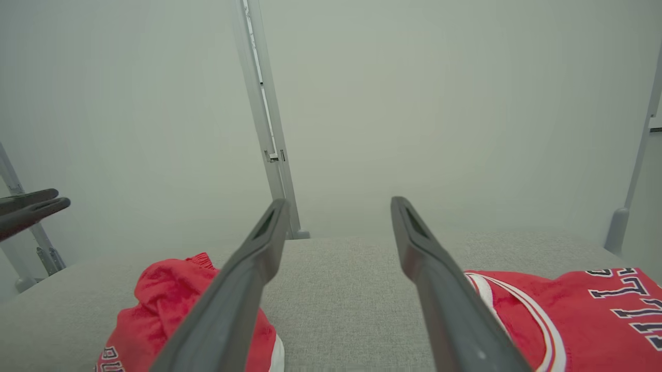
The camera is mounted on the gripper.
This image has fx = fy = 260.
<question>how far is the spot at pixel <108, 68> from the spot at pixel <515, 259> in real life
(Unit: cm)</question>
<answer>110.7</answer>
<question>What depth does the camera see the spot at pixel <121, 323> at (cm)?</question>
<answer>21.0</answer>
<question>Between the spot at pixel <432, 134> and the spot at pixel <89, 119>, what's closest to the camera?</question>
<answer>spot at pixel <432, 134></answer>
